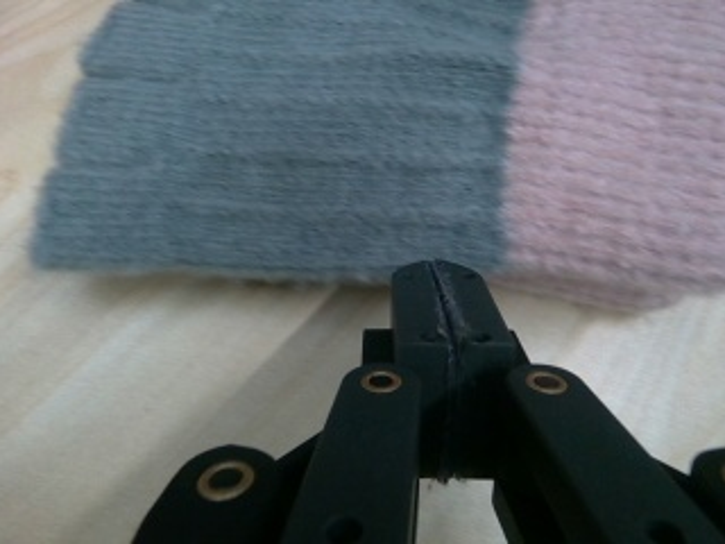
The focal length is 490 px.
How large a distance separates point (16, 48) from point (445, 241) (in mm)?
127

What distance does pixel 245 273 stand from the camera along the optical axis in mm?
112

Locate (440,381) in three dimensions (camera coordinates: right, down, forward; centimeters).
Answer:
(1.2, 1.7, 7.5)

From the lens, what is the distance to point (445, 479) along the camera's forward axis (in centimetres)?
7.8

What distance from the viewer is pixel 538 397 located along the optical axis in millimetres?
66

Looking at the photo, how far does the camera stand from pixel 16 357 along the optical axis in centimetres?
11.3

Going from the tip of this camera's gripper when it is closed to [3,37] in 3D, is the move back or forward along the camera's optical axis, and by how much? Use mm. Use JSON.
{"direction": "forward", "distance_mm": 25}

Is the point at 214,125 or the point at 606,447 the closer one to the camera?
the point at 606,447

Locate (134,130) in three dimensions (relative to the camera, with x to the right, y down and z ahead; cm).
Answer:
(-5.4, -3.4, 12.0)

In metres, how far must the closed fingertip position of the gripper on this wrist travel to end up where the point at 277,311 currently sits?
0.037

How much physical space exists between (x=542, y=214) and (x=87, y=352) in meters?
0.108

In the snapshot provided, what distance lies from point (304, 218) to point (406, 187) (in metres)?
0.025

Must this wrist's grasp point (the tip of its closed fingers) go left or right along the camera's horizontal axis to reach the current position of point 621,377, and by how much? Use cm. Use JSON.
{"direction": "right", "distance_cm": 5.0}

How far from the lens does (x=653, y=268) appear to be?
0.105 metres

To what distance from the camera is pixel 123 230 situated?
111 millimetres

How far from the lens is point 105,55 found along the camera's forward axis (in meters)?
0.128

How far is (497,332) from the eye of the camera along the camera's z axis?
0.076 metres

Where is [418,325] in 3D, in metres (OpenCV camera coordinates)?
(0.009, 0.009, 0.078)

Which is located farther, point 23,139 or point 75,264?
point 23,139

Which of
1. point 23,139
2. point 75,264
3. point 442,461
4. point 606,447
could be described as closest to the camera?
point 606,447

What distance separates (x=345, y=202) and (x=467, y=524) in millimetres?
77

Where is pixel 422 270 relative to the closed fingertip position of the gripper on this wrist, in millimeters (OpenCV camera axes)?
(-5, -8, -20)

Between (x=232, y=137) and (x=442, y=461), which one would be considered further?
(x=232, y=137)

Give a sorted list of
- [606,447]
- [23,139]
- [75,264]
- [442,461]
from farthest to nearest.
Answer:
[23,139], [75,264], [442,461], [606,447]

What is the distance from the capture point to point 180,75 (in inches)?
4.96

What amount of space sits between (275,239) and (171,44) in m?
0.062

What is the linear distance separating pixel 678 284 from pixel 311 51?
0.105 metres
